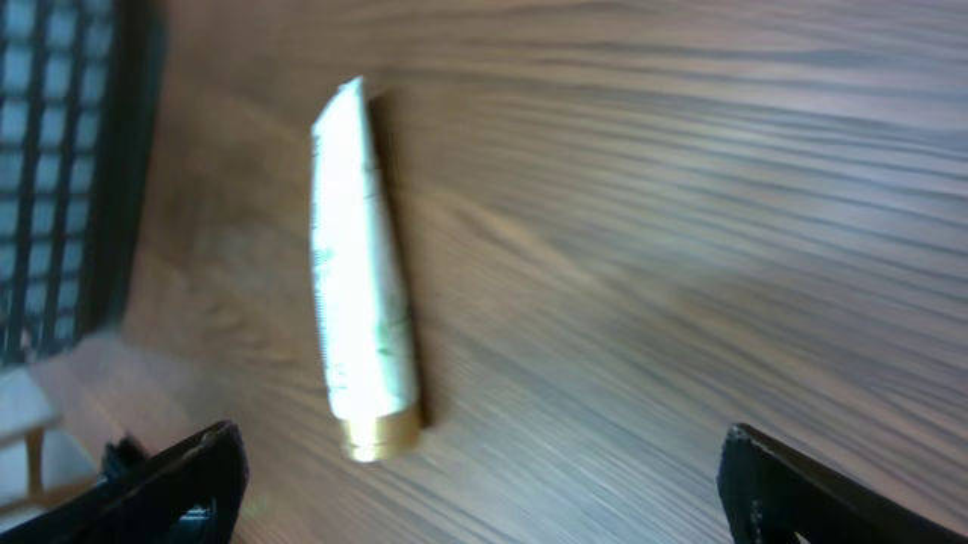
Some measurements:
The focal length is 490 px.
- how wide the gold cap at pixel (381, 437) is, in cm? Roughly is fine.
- 2 centimetres.
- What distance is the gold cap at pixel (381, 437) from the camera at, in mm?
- 280 millimetres.
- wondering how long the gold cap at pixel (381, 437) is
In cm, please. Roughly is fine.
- 5 centimetres.
